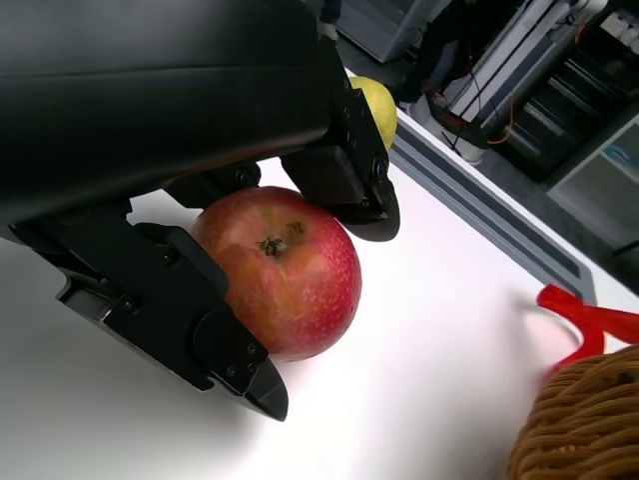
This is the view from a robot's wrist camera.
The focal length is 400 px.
Prompt: Compared with the point at (608, 465), is the point at (516, 139) closer to the camera?
[A] No
[B] Yes
Response: [A]

Prompt: Compared with the red apple at (285, 266), is the point at (562, 96) closer to the camera?
[A] Yes
[B] No
Response: [B]

Prompt: Compared with the point at (264, 25), is the point at (214, 349) closer to the camera?
[A] No
[B] Yes
Response: [A]

